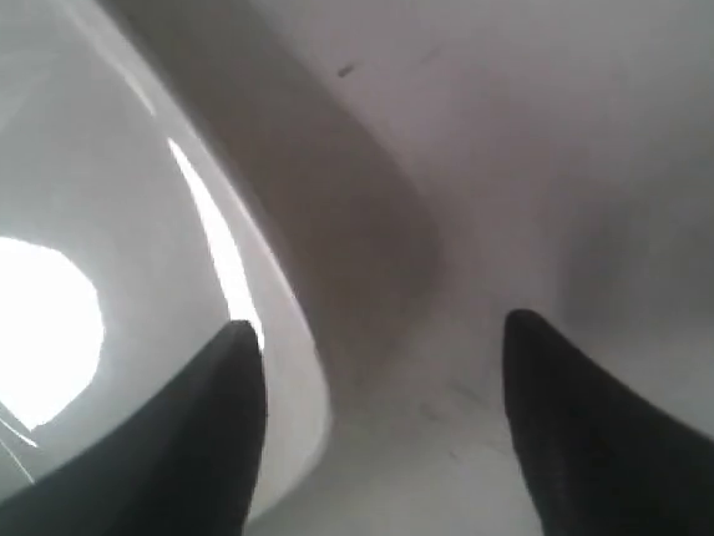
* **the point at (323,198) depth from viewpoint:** 162 mm
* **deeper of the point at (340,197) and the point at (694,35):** The point at (340,197)
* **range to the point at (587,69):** 123 mm
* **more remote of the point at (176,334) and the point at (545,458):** The point at (176,334)
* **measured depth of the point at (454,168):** 145 mm
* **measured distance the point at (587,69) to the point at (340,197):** 66 mm
